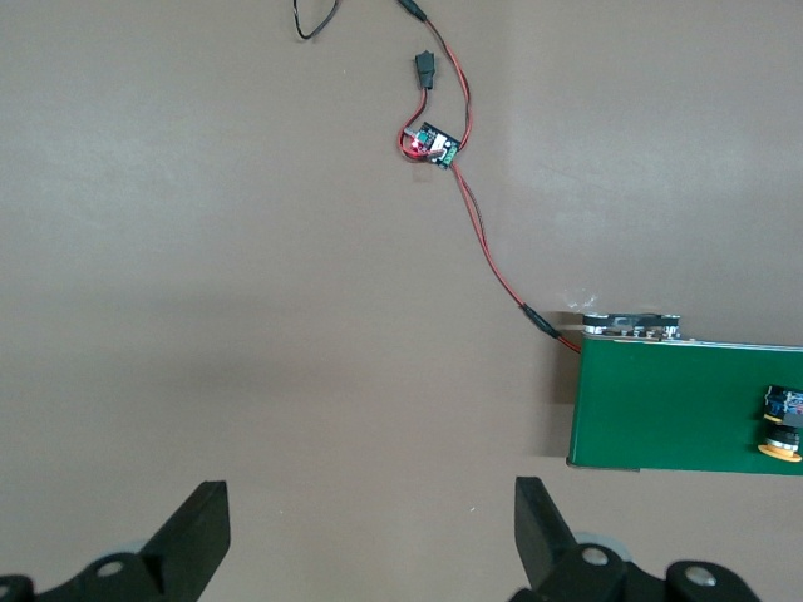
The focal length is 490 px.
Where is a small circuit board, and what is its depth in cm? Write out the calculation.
Pixel: (430, 141)
Opposite edges: (415, 134), (453, 156)
Size in pixels = √((453 − 415)² + (156 − 134)²) = 44 px
Real size ≈ 5.0 cm
Distance = focal length × real size / size in pixels = 490 × 5.0 / 44 = 55.7 cm
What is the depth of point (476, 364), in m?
0.61
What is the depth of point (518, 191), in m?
0.57
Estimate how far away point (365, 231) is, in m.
0.58
